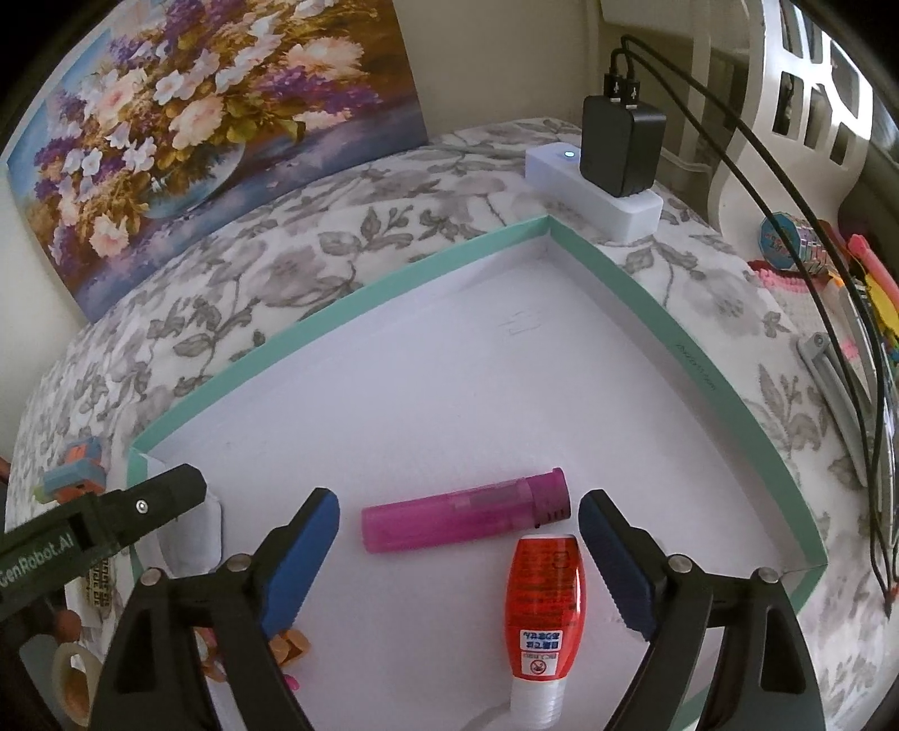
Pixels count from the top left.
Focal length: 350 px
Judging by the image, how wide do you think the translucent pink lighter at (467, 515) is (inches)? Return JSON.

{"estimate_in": 0.8}

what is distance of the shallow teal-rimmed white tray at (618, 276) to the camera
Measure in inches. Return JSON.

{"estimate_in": 5.9}

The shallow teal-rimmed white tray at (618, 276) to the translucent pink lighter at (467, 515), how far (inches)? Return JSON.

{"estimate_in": 5.2}

